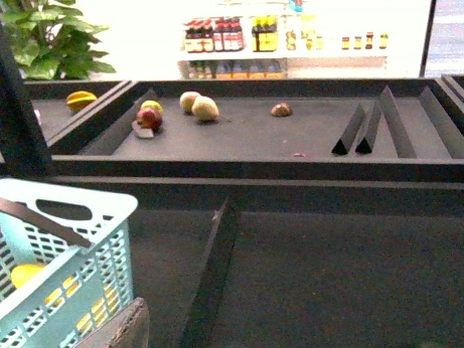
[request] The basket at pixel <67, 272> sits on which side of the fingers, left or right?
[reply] left
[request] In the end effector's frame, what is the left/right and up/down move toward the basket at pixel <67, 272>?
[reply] left by 9.8 inches / down by 7.9 inches
